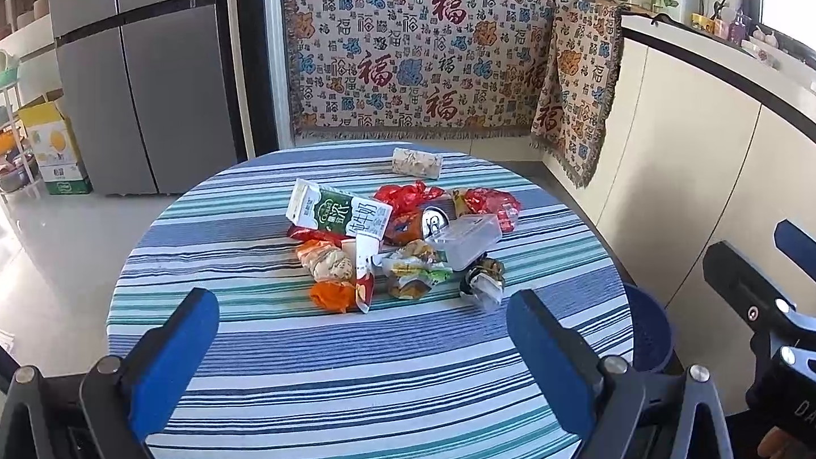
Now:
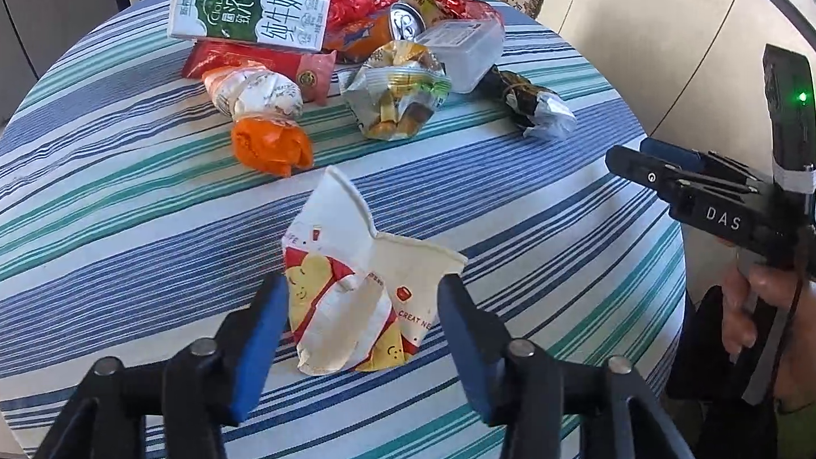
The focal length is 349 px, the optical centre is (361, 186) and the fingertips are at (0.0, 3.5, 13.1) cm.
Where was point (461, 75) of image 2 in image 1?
[456, 260]
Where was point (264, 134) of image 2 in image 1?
[329, 291]
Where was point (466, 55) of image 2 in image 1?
[460, 247]
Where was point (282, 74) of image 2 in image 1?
[343, 251]
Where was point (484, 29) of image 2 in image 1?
[479, 225]
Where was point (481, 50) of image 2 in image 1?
[473, 243]
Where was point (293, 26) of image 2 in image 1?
[368, 226]
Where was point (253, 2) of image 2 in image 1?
[347, 210]
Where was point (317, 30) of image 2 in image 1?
[381, 228]
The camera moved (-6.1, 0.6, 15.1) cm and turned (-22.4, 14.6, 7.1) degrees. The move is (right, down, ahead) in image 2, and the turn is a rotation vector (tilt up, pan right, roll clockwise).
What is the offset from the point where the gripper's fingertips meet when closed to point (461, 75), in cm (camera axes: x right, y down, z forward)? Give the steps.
Same point in image 1: (456, 260)
Lens distortion: small
With the camera's turn undone = (456, 260) rotated by (22.4, -14.6, -7.1) degrees = (364, 115)
Shift in x = 364 − 461 = -97 px
Pixels from centre = 364 − 361 = 3 px
Depth = (focal length × move right − pixels from centre × move ahead) ÷ shift = (349 × (-6.1) − 3 × 15.1) ÷ (-97) = (-2128.9 − 45.3) ÷ (-97) = -2174.2 ÷ (-97) = 22.4 cm
Right of the camera ≈ 6.9 cm
Down from the camera ≈ -7.6 cm
Offset = (right, down, depth) − fingertips = (6.9, -7.6, 22.4) − (0.0, 3.5, 13.1) = (6.9, -11.1, 9.3) cm
Between the fingers? no
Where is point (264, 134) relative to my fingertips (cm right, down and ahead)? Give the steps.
Same point in image 1: (329, 291)
Lens distortion: too large to triangulate
Depth by eye ≈ 18.6 cm
Right of the camera ≈ -5.4 cm
Down from the camera ≈ -2.9 cm
Offset = (right, down, depth) − fingertips = (-5.4, -2.9, 18.6) − (0.0, 3.5, 13.1) = (-5.4, -6.4, 5.5) cm
Between the fingers? no
